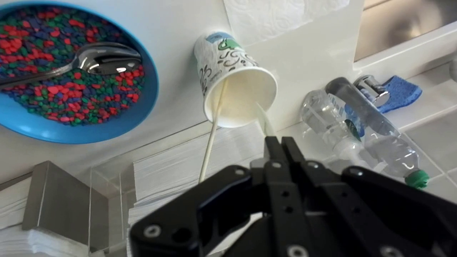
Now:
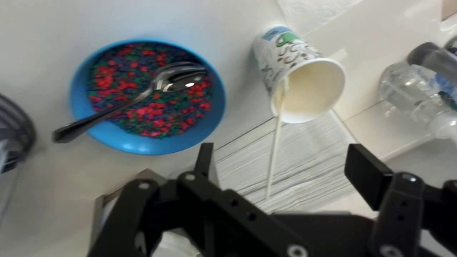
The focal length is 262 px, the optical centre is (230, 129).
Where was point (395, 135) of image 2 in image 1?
[307, 154]
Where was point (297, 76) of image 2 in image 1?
[234, 83]
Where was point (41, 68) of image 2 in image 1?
out of view
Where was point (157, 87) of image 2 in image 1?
[80, 65]
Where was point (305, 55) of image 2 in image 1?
[244, 62]
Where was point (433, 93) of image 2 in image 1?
[342, 120]
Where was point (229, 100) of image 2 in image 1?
[161, 96]
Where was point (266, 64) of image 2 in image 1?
[206, 64]
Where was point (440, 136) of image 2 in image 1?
[342, 157]
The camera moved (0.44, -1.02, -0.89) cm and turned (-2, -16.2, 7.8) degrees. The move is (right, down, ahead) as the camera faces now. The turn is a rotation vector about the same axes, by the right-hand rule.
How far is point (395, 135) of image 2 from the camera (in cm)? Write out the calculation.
Same point in image 1: (307, 154)
Lens distortion: small
Corrected for the turn = (307, 154) rotated by (2, 16.2, -7.8) degrees = (399, 130)
Disparity in y = 130 - 135 = -5 px, too small to triangulate
Depth by eye ≈ 49.0 cm
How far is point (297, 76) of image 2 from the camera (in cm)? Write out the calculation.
Same point in image 1: (234, 83)
Lens distortion: small
Corrected for the turn = (234, 83) rotated by (2, 16.2, -7.8) degrees = (303, 66)
Disparity in y = 66 - 76 = -10 px
Pixels from centre = 66 - 129 = -63 px
Depth = (focal length · move down - pixels from centre · move ahead) / disparity = (262 · (-1.02) - (-63) · (-0.89)) / (-10) = (-267.24 - 56.07) / (-10) = -323.31 / (-10) = 32.3 cm
